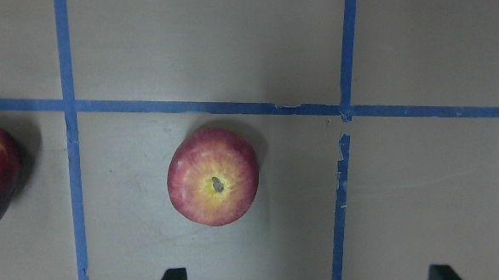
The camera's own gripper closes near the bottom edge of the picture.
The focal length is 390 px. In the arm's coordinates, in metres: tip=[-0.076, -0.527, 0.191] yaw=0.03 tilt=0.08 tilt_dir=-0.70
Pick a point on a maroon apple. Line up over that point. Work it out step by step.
Maroon apple: at (213, 179)
Spot straight below the gripper: (276, 159)
Gap right in the image ≈ -0.051 m
Gap up in the image ≈ 0.002 m
Image right, in the arm's axes = (cos(yaw), sin(yaw)) = (cos(0.03), sin(0.03)) = (1.000, 0.030)
Image up, in the arm's axes = (-sin(yaw), cos(yaw)) = (-0.030, 1.000)
Move = gap right · image right + gap up · image up = -0.051 · (1.000, 0.030) + 0.002 · (-0.030, 1.000) = (-0.051, 0.000) m
Goal = tip + move = (-0.076, -0.527) + (-0.051, 0.000) = (-0.127, -0.527) m
Distance to move = √((-0.051)² + 0.000²) = 0.051 m
Already lined up (within 0.02 m)? 0.051 ≥ 0.02, so no
